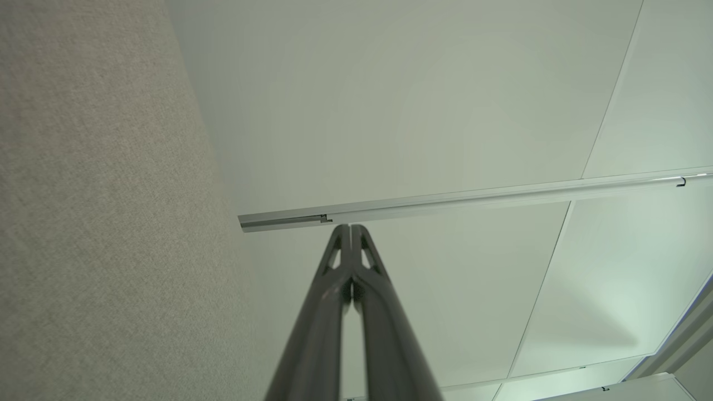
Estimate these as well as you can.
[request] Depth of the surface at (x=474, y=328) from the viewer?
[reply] 114.7 cm.
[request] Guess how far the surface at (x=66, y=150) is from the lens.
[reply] 15.8 cm.
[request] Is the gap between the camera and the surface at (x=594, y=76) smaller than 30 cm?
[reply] No.
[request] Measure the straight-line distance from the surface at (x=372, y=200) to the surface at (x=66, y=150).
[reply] 67.0 cm.
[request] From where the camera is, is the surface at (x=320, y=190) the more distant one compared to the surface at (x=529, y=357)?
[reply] No.
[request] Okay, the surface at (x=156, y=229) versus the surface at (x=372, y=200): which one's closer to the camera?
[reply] The surface at (x=156, y=229).
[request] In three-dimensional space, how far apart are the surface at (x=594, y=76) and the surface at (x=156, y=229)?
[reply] 92.6 cm.
